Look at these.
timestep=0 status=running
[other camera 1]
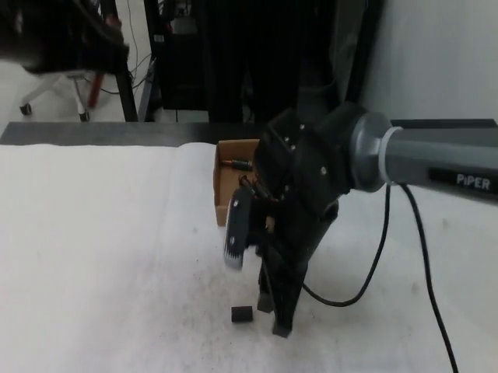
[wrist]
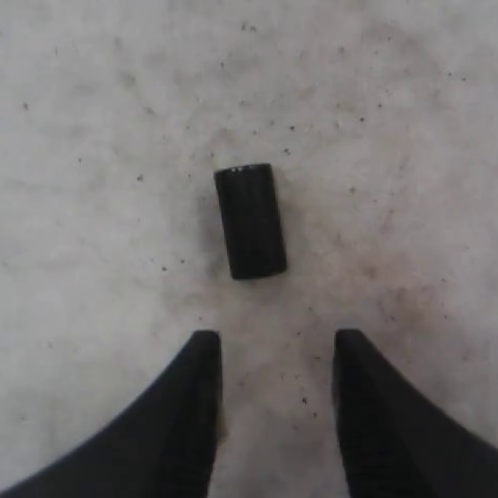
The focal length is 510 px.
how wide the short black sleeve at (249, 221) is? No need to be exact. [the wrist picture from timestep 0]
roughly 17 mm
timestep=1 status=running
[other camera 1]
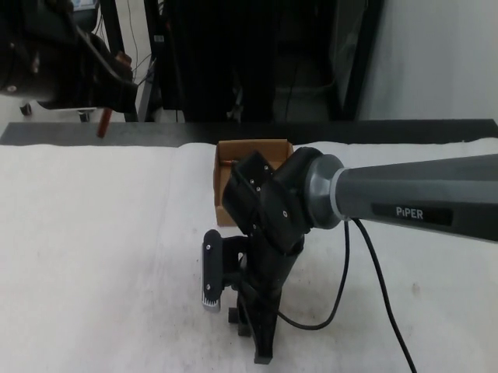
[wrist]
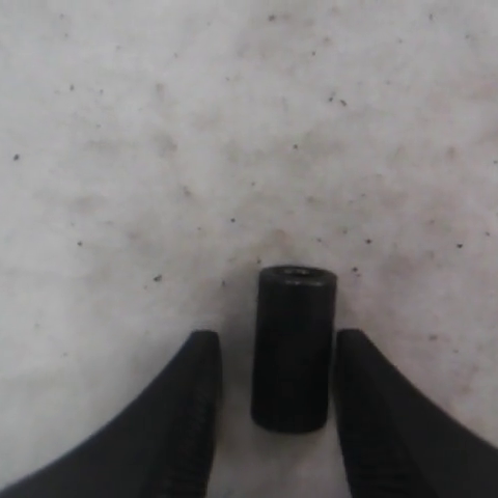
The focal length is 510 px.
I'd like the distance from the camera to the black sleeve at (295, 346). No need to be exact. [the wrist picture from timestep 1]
roughly 109 mm
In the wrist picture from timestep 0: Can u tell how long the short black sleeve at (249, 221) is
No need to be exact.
roughly 33 mm
